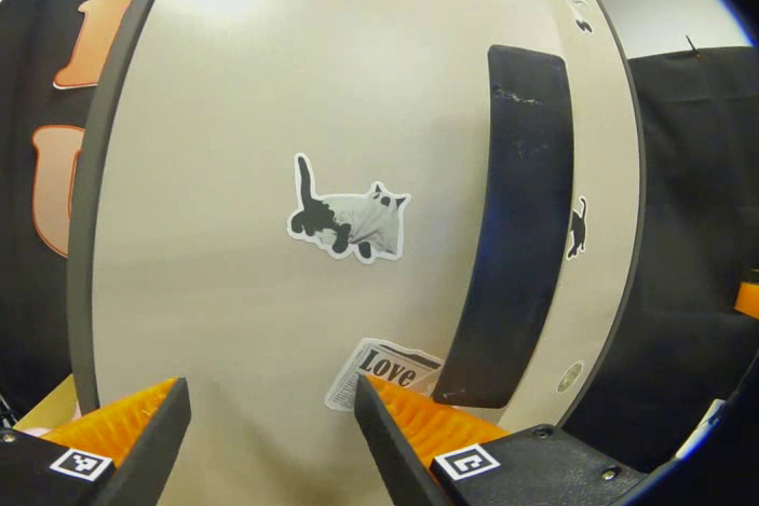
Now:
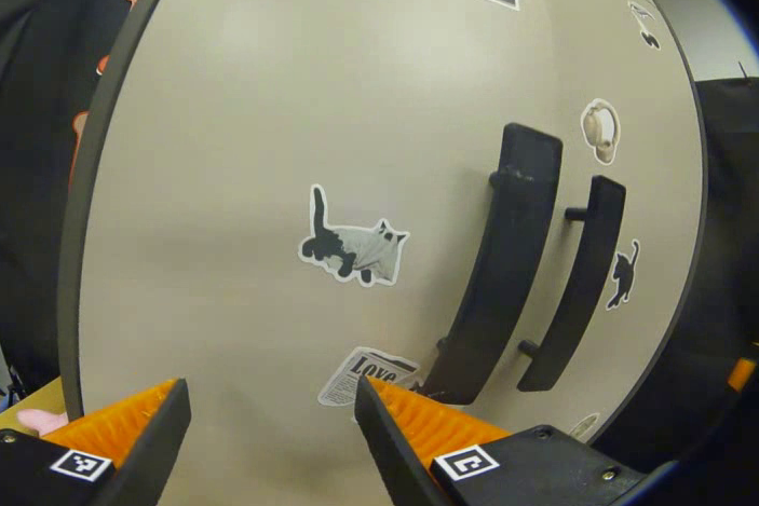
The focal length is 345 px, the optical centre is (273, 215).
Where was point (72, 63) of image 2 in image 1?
[27, 77]
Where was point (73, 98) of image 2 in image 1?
[31, 114]
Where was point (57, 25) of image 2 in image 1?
[10, 39]
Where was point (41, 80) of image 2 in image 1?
out of view
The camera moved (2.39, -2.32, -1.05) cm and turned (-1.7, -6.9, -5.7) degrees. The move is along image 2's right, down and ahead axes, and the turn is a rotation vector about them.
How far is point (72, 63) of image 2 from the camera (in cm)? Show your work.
In image 1: (27, 77)
Lens distortion: too large to triangulate
Depth by eye ≈ 67.9 cm
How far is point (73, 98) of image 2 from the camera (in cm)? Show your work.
In image 1: (31, 114)
Lens distortion: too large to triangulate
Depth by eye ≈ 68.7 cm
